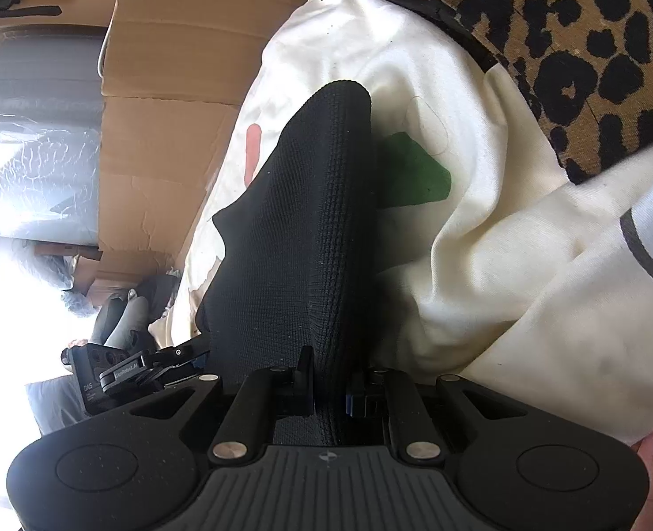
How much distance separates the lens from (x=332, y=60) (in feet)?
0.691

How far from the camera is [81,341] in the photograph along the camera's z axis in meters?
0.804

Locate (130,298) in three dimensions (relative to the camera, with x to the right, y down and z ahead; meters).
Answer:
(-0.538, 0.086, 0.789)

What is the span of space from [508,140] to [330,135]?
69mm

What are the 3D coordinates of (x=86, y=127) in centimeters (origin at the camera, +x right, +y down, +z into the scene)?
(-42.5, -24.9, 43.2)

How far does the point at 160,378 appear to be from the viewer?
0.947 ft

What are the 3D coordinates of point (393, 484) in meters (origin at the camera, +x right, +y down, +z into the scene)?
(0.011, 0.036, 0.045)

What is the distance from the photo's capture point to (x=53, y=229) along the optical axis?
0.604 meters

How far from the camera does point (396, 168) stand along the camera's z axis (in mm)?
156

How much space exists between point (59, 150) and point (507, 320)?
2.289 feet

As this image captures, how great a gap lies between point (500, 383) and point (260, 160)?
295 millimetres

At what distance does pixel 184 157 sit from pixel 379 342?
48.7 centimetres

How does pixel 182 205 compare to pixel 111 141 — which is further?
pixel 182 205

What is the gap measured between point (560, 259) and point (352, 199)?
0.071m

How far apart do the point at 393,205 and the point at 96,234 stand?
78.9 centimetres

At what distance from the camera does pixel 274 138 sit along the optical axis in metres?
0.289

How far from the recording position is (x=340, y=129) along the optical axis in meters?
0.119

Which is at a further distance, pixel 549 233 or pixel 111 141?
pixel 111 141

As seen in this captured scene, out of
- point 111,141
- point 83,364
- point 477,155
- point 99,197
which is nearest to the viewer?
point 477,155

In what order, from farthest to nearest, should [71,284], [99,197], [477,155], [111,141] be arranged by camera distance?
[71,284] → [99,197] → [111,141] → [477,155]

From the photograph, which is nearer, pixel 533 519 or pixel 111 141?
pixel 533 519

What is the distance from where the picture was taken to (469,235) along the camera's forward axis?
0.111 m

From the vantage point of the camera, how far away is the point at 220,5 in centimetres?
26.1
